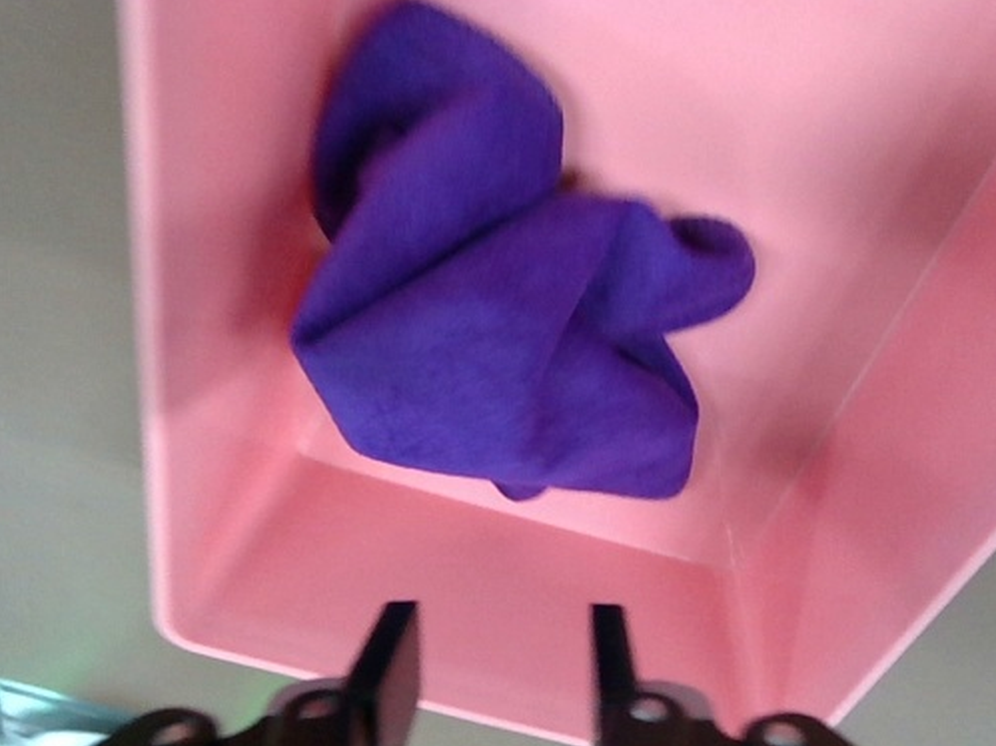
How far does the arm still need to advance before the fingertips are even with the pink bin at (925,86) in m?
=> 0.093
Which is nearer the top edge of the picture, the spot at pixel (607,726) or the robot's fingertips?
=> the robot's fingertips
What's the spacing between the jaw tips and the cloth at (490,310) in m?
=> 0.107
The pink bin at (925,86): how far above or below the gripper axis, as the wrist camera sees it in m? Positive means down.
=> -0.138
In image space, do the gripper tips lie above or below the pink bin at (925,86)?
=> below
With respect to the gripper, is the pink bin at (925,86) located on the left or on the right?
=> right
